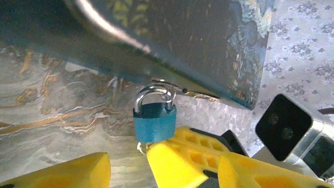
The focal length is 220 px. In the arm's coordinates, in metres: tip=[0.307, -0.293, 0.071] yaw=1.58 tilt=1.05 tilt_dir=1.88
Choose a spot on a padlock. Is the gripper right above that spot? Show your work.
Padlock: at (154, 123)
Going straight down, the gripper lands at: (80, 136)
Offset right in the picture: about 0.023 m
Offset up in the picture: about 0.008 m
Picture right, in the arm's axes = (cos(yaw), sin(yaw)) = (cos(1.58), sin(1.58)) = (-0.009, 1.000)
Picture up, in the arm's axes = (-sin(yaw), cos(yaw)) = (-1.000, -0.009)
Move = offset right * picture right + offset up * picture up = 0.023 * (-0.009, 1.000) + 0.008 * (-1.000, -0.009) = (-0.008, 0.023) m
Goal = tip + move = (0.307, -0.293) + (-0.008, 0.023) = (0.299, -0.270) m
Distance to move = sqrt((-0.008)^2 + 0.023^2) = 0.024 m
Lined up (within 0.02 m)? 0.024 >= 0.02, so no
